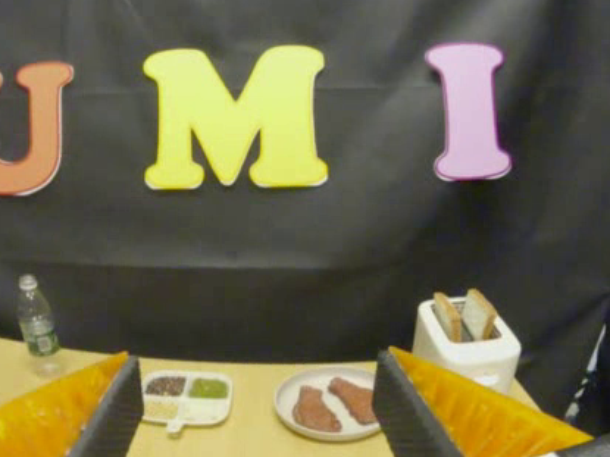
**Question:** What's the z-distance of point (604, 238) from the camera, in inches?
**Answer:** 38.5 in.

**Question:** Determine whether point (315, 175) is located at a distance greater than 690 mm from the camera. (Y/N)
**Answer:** Y.

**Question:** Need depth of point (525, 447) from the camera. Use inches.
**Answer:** 3.5 in.

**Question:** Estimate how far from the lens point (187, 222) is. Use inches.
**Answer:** 35.5 in.

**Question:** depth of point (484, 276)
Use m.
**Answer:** 0.984 m.

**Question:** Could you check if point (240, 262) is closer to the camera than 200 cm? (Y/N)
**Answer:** Y.

